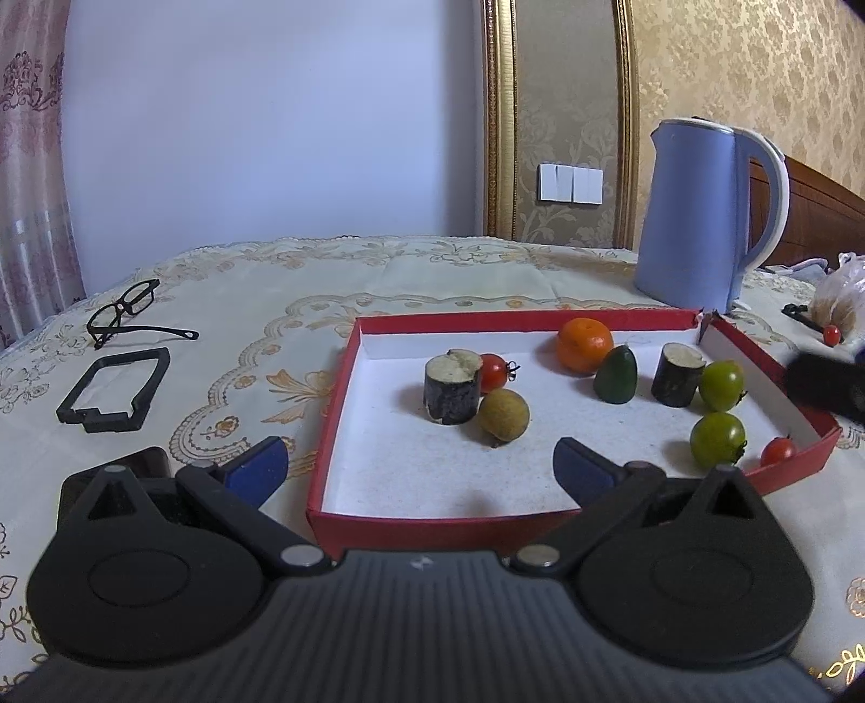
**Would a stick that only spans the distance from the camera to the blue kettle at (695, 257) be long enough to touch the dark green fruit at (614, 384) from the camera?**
yes

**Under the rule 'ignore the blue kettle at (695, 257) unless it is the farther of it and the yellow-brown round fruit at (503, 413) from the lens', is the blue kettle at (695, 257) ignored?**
no

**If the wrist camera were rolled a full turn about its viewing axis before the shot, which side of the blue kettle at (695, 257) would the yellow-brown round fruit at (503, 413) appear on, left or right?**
left

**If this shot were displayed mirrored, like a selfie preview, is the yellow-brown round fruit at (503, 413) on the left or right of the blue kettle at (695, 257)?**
right

